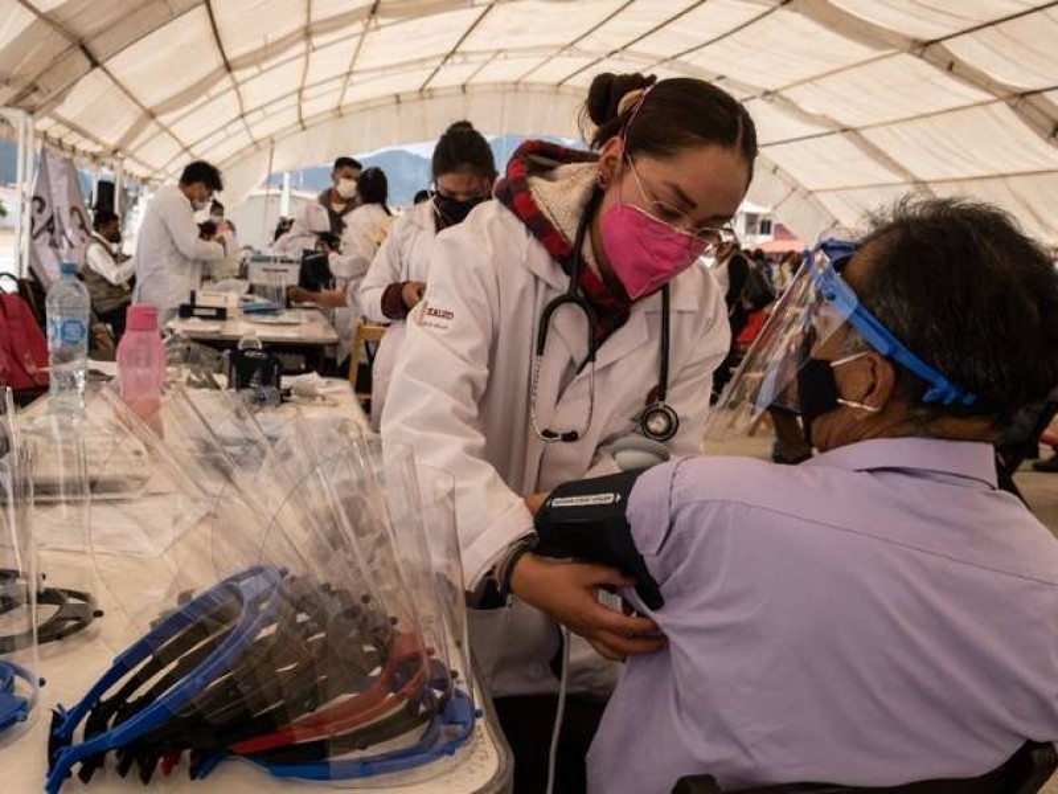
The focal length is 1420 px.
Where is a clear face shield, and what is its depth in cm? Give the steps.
Location: (816, 346)
Opposite edges: (710, 414), (877, 322)
Apparent span = √((877 − 710)² + (414 − 322)²) = 191 px
True span ≈ 19.7 cm
Distance from the camera = focal length × true span / apparent span = 1420 × 19.7 / 191 = 146.5 cm
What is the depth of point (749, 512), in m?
1.317
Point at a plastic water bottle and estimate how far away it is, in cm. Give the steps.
Location: (68, 342)
Opposite edges: (68, 262), (68, 413)
Apparent span = 413 − 262 = 151 px
True span ≈ 25.8 cm
Distance from the camera = focal length × true span / apparent span = 1420 × 25.8 / 151 = 242.6 cm
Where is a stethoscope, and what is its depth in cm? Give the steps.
Location: (656, 410)
Opposite edges: (585, 207), (651, 440)
Apparent span = √((651 − 585)² + (440 − 207)²) = 242 px
True span ≈ 31.4 cm
Distance from the camera = focal length × true span / apparent span = 1420 × 31.4 / 242 = 184.2 cm
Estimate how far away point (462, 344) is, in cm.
172.8
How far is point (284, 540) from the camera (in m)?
1.307
